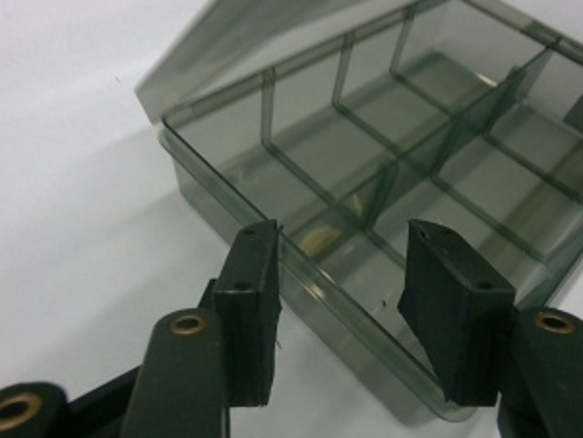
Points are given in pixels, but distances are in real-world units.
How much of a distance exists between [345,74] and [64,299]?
0.161 metres

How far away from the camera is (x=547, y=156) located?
213 millimetres

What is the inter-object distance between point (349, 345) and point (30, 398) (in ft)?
0.327

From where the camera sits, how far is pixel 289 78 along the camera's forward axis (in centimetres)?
18.3

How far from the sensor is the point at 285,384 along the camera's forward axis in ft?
0.452

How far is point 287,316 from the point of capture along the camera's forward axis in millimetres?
152

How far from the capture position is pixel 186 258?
162 mm

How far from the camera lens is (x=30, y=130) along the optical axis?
7.60 inches

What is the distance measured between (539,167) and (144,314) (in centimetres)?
19.7

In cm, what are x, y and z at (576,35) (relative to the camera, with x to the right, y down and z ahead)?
(21.0, -13.5, 30.0)

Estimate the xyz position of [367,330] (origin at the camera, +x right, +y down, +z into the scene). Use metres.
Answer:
(0.020, 0.029, 0.109)

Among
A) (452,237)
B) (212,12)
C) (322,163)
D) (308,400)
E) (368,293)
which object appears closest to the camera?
(452,237)

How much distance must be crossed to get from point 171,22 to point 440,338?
0.807ft

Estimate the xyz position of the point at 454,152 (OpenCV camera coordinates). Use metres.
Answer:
(0.079, -0.032, 0.200)

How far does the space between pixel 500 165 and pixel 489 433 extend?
0.419ft

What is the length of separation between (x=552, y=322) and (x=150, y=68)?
0.731ft

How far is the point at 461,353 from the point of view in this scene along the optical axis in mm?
74

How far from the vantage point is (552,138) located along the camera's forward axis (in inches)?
8.69

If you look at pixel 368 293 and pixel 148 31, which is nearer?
pixel 368 293

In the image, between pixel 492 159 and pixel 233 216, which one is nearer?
pixel 233 216

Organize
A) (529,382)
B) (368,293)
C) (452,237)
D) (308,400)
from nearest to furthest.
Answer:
(529,382) < (452,237) < (308,400) < (368,293)

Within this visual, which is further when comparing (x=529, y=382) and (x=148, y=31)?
(x=148, y=31)

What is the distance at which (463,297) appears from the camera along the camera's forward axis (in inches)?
2.82
